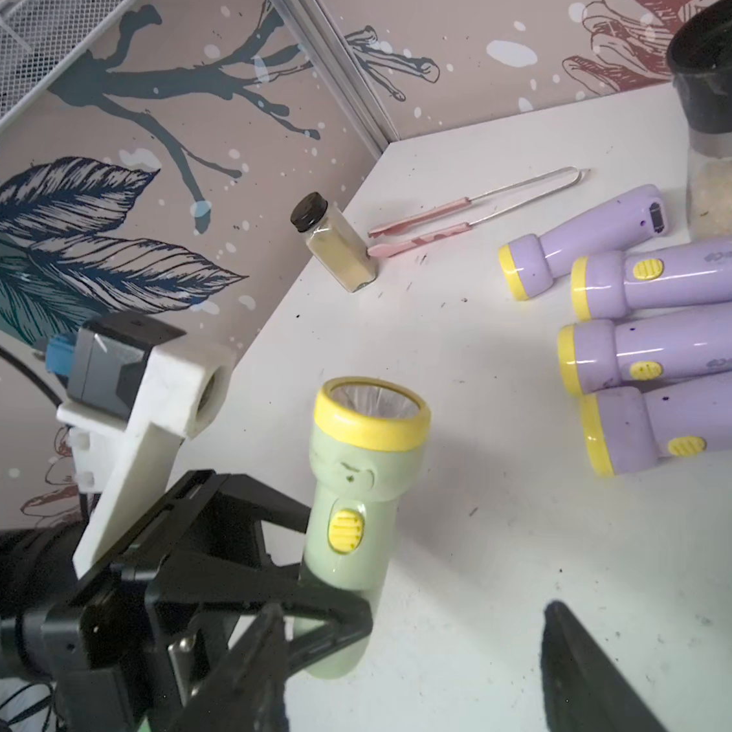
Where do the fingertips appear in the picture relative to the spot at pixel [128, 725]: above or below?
above
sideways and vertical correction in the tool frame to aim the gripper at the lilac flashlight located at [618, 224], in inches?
right 5.8 in / up 1.5 in
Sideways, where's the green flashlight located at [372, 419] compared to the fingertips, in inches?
left 0.6 in
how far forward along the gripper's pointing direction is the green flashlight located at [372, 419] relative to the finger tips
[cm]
~6.9 cm
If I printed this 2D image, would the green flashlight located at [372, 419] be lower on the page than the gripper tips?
no
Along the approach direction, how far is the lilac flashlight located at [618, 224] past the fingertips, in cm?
~26.9 cm
